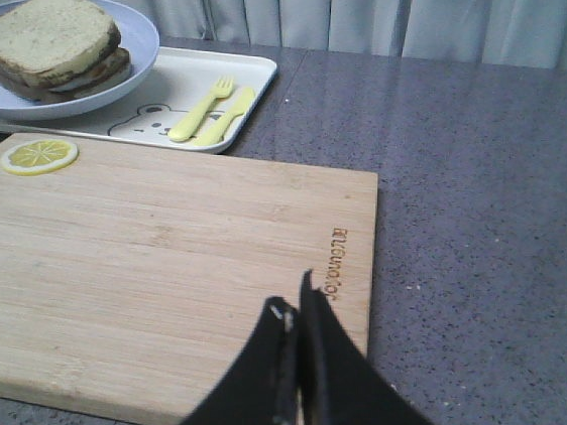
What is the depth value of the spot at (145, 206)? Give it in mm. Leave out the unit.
367
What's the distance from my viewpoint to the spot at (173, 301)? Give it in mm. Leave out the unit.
291
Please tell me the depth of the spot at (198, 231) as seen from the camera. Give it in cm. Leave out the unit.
34.5
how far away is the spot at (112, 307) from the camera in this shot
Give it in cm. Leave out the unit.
28.6
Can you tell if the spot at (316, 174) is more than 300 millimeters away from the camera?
yes
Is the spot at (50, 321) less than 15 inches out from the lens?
yes
